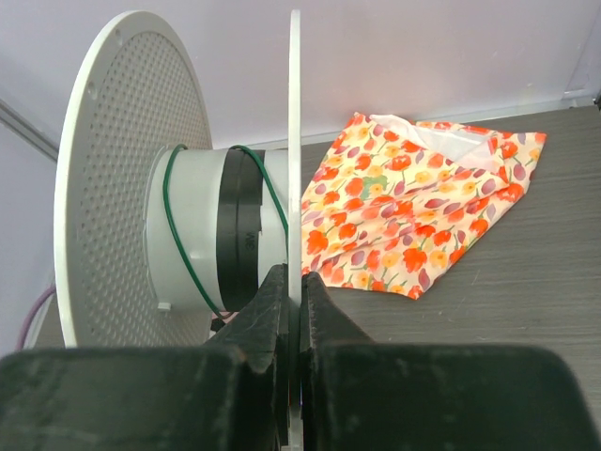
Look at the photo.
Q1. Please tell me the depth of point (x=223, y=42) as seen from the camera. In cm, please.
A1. About 71.5 cm.

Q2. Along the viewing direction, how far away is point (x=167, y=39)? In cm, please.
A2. About 18.1 cm.

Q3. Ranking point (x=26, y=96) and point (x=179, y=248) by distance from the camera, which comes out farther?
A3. Point (x=26, y=96).

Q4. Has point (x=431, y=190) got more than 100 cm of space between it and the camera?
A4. No.

